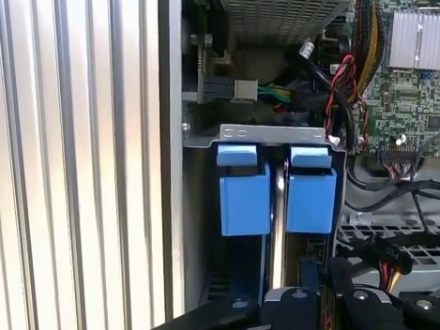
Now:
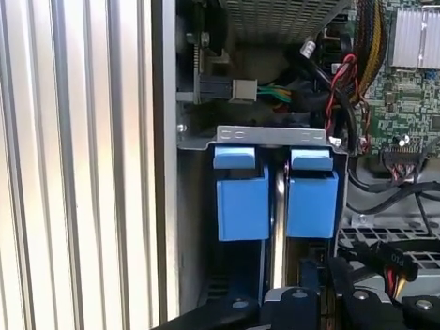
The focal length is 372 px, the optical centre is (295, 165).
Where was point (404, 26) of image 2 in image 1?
[401, 28]
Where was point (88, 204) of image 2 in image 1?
[90, 203]
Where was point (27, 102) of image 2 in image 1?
[30, 102]
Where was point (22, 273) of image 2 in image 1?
[24, 270]
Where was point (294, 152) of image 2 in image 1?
[293, 150]
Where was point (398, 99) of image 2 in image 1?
[395, 99]
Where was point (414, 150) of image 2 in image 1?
[410, 149]
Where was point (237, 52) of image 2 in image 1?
[238, 52]
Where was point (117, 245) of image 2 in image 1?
[119, 243]
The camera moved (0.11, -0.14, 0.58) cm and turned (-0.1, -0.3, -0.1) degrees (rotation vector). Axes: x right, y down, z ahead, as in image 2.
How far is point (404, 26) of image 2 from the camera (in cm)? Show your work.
Match in image 1: (401, 28)
Lens distortion: small
With the camera's turn undone = (401, 28) rotated by (0.1, 0.3, 0.1) degrees = (403, 27)
Shift in x = 403 - 404 = -1 px, too small to triangulate
Estimated depth ~ 27.6 cm
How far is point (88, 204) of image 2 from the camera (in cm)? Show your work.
Match in image 1: (90, 203)
Lens distortion: small
With the camera's turn undone = (90, 203) rotated by (0.1, 0.3, 0.1) degrees = (93, 202)
Shift in x = 93 - 88 = 5 px, too small to triangulate
Estimated depth ~ 30.7 cm
